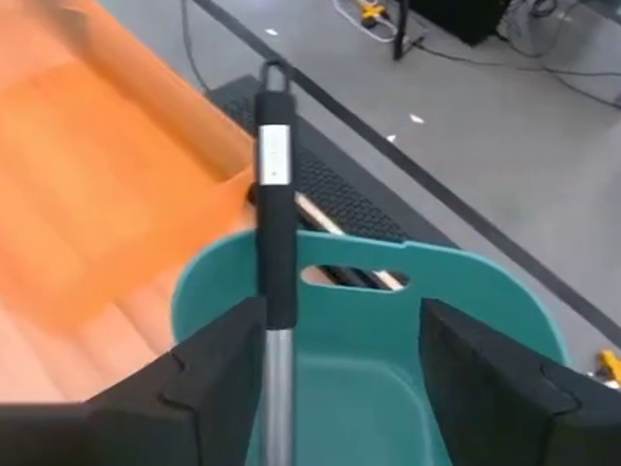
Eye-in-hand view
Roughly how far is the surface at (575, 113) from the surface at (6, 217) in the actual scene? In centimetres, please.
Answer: 231.5
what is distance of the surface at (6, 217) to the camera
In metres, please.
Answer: 0.334
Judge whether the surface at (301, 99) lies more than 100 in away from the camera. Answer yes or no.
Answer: No
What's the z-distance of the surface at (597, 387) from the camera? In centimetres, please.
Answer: 6.6
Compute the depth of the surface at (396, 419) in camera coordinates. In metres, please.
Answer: 0.301
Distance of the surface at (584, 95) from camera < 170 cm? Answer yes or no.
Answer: No
